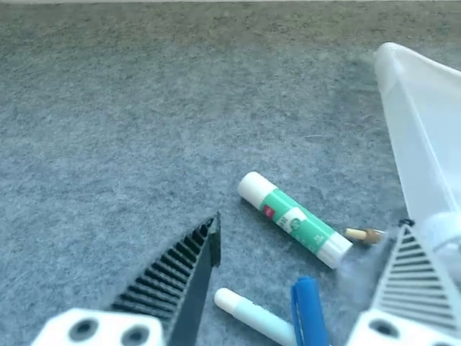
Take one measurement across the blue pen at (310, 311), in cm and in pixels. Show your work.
True size: about 1.6 cm
Opposite edges: (291, 316), (322, 309)
Size in pixels = sqrt((322 - 291)^2 + (316 - 309)^2) = 32 px
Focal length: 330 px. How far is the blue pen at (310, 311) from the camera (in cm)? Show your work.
Depth = focal length * true size / size in pixels = 330 * 1.6 / 32 = 16.5 cm
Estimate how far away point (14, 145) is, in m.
0.281
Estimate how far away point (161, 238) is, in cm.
22.2
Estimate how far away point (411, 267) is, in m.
0.091
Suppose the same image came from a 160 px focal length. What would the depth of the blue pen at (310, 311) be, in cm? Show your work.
Depth = focal length * true size / size in pixels = 160 * 1.6 / 32 = 8.0 cm
